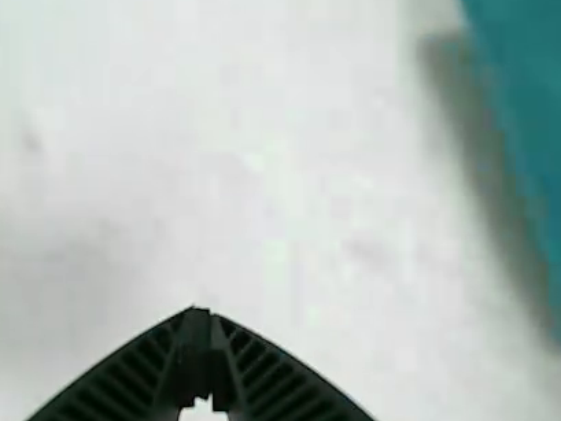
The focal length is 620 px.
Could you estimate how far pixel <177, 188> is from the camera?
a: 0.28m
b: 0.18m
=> b
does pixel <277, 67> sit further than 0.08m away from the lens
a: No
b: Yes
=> b
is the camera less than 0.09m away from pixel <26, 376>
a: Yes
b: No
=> b
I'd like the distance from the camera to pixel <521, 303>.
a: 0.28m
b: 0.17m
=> b
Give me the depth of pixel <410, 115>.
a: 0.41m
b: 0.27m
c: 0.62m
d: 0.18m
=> d
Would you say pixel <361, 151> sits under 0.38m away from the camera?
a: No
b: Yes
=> b
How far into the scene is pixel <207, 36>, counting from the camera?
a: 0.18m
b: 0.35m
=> a
